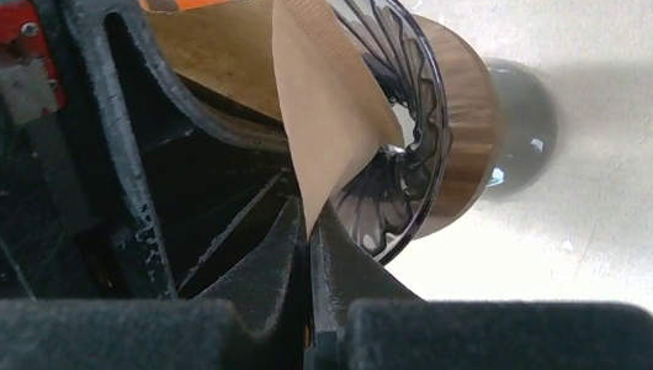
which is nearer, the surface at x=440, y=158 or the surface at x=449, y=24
The surface at x=440, y=158.

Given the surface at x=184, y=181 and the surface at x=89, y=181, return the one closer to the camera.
The surface at x=89, y=181.

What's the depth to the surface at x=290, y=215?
12.6 cm.

